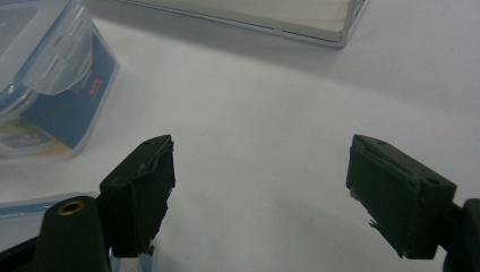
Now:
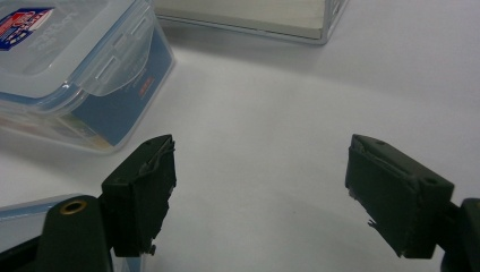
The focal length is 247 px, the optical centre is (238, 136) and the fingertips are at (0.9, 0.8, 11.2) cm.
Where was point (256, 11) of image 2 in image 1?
[272, 10]
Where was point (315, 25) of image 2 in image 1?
[335, 27]
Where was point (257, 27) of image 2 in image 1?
[273, 27]
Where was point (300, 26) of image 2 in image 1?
[319, 28]
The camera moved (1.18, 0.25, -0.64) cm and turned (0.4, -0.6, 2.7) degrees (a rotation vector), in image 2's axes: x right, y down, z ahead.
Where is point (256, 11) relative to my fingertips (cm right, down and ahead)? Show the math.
Match in image 1: (272, 10)
Lens distortion: small
Without the rotation = (272, 10) rotated by (-0.4, 0.6, -2.7) degrees = (269, 10)
Parallax in x = 269 - 256 = 13 px
Pixels from centre = 269 - 238 = 31 px
Depth = (focal length * move right - pixels from centre * move ahead) / parallax = (247 * 1.18 - 31 * (-0.64)) / 13 = (291.46 - (-19.84)) / 13 = 311.3 / 13 = 23.9 cm
Right of the camera = (x - centre x) * depth / focal length = (256 - 238) * 23.9 / 247 = 1.7 cm
Down from the camera = (y - centre y) * depth / focal length = (11 - 136) * 23.9 / 247 = -12.1 cm
Offset = (right, down, depth) - fingertips = (1.7, -12.1, 23.9) - (0.9, 0.8, 11.2) = (0.8, -12.9, 12.7) cm
Is that point where the fingertips would close? no
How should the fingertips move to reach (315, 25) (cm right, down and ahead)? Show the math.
Match in image 1: (335, 27)
Lens distortion: small
Without the rotation = (335, 27) rotated by (-0.4, 0.6, -2.7) degrees = (332, 24)
Parallax in x = 332 - 315 = 17 px
Pixels from centre = 332 - 238 = 94 px
Depth = (focal length * move right - pixels from centre * move ahead) / parallax = (247 * 1.18 - 94 * (-0.64)) / 17 = (291.46 - (-60.16)) / 17 = 351.62 / 17 = 20.7 cm
Right of the camera = (x - centre x) * depth / focal length = (315 - 238) * 20.7 / 247 = 6.5 cm
Down from the camera = (y - centre y) * depth / focal length = (25 - 136) * 20.7 / 247 = -9.3 cm
Offset = (right, down, depth) - fingertips = (6.5, -9.3, 20.7) - (0.9, 0.8, 11.2) = (5.6, -10.1, 9.5) cm
Is that point where the fingertips would close? no
